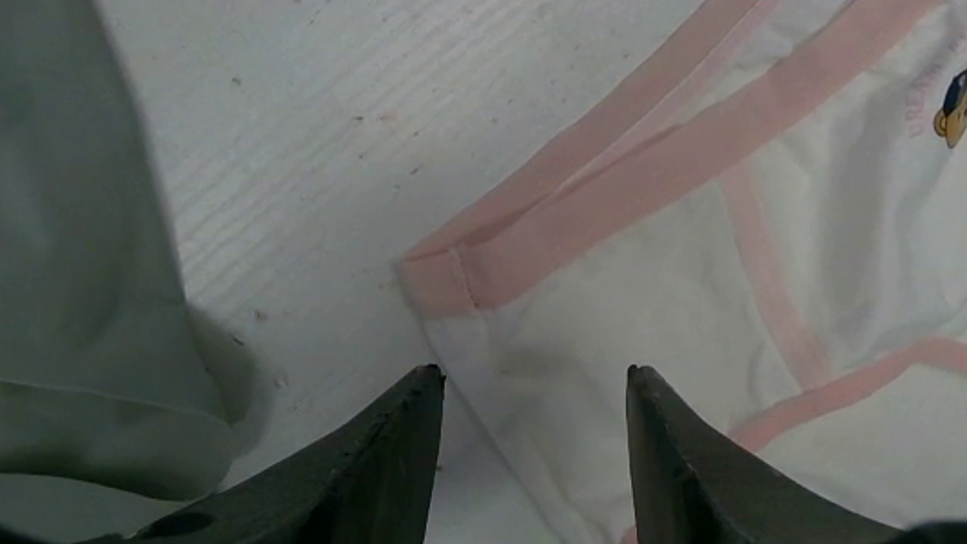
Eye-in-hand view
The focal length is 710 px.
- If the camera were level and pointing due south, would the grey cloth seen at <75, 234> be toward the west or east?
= east
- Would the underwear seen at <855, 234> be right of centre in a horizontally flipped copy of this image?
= no
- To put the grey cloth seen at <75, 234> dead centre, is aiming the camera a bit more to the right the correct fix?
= no
